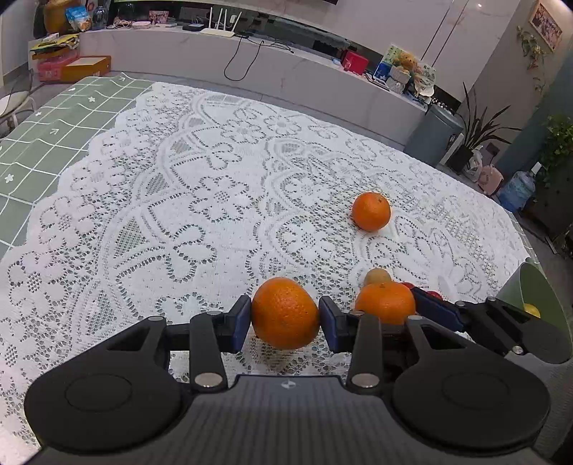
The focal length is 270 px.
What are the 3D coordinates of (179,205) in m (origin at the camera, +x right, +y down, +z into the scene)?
(-0.102, -0.032, 0.235)

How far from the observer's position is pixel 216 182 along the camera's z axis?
0.27 metres

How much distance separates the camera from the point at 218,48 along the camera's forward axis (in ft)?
3.95

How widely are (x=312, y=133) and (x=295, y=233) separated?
0.724 ft

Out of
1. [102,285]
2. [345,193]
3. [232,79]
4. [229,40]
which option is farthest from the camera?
[232,79]

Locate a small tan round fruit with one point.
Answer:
[377, 276]

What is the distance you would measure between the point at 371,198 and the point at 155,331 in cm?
25.0

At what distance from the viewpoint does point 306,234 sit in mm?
262

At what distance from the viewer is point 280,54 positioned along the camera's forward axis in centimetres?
124.9

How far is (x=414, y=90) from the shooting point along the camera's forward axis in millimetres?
1495

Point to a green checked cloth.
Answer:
(53,136)

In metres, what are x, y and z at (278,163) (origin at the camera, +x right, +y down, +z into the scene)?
(-0.012, -0.094, 0.323)

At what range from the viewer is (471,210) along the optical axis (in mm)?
458

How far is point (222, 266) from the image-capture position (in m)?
0.21

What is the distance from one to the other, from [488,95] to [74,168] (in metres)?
2.43

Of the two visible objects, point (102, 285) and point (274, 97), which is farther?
point (274, 97)

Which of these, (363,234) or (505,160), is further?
(505,160)

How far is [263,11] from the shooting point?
1219mm

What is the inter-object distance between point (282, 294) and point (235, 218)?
0.13m
